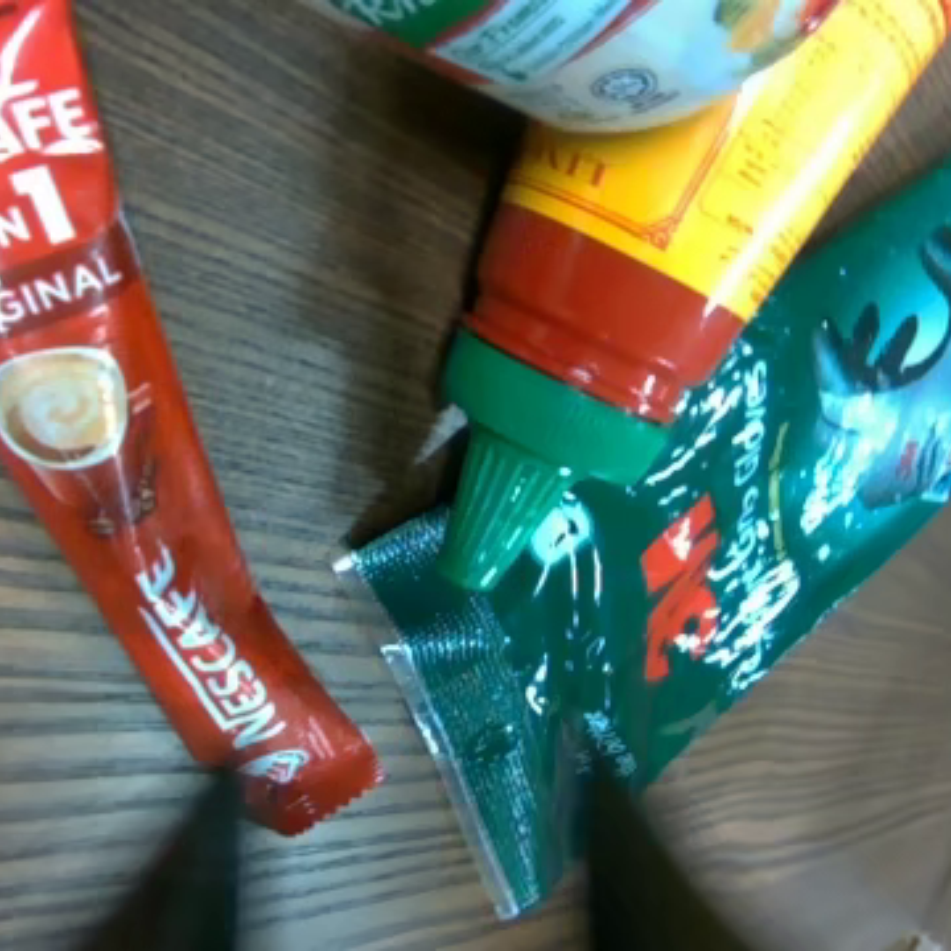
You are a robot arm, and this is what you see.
Left/right offset of the packet @ (891,373) with respect to the end effector in cm? Answer in JSON. Count right as positive.
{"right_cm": 13.0}

Is the packet @ (891,373) still farther away than 40 centimetres along the line the tool tip is pointing? Answer in JSON.
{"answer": false}

